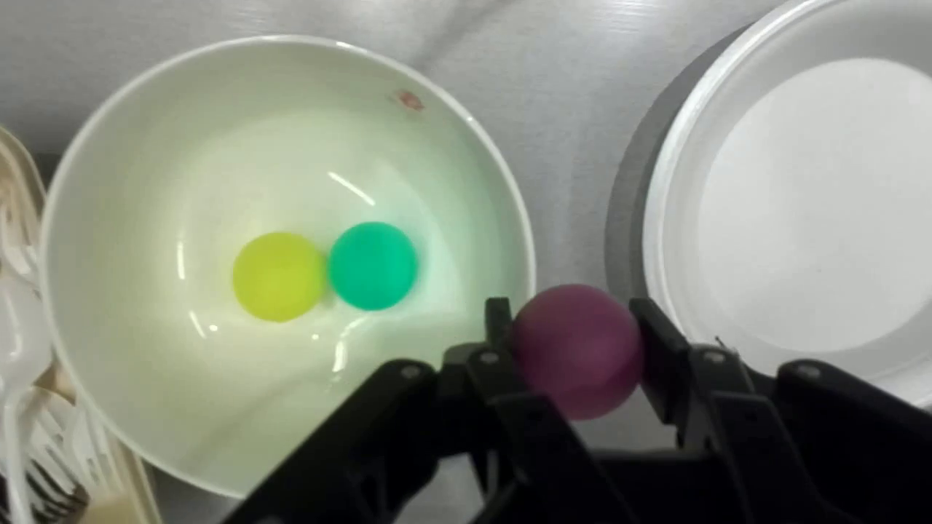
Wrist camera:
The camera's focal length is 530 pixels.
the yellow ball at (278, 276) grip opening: 0.039 m
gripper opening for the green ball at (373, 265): 0.040 m
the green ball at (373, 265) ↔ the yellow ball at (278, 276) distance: 0.043 m
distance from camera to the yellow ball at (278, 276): 0.235 m
